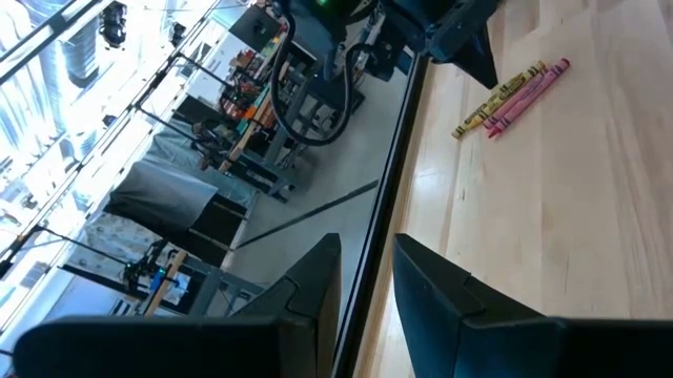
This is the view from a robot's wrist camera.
### Assuming x increases rightward, does the yellow crayon at [503, 92] have a larger x-coordinate than the image's centre pixel?
Yes.

### From which side should air be blown at the pink crayon at [557, 69] to move it toward the photo's middle, left or right?
Right.

